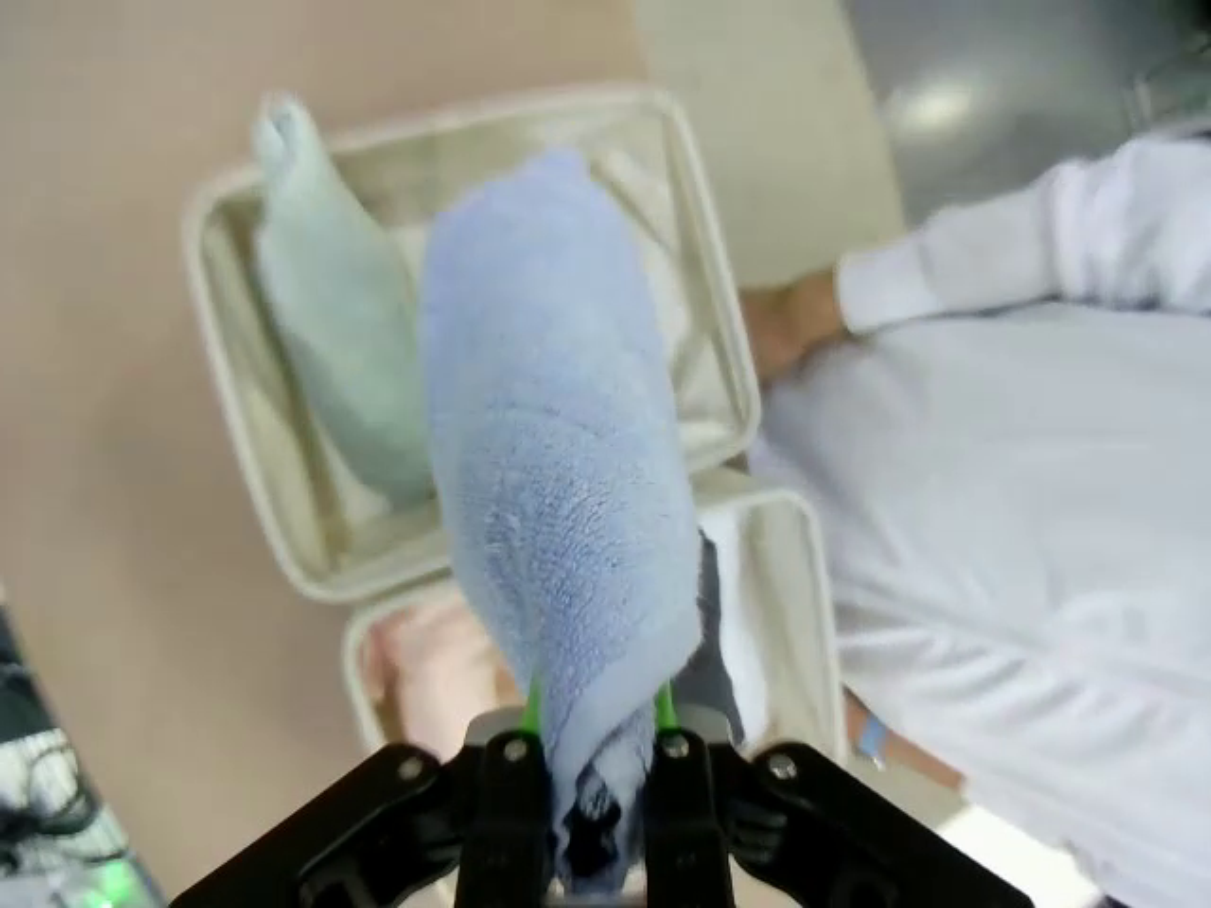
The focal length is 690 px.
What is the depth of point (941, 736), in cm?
40.5
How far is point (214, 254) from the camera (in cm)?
29.5
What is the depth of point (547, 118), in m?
0.348
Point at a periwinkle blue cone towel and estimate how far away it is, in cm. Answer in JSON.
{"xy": [561, 477], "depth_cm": 12.3}
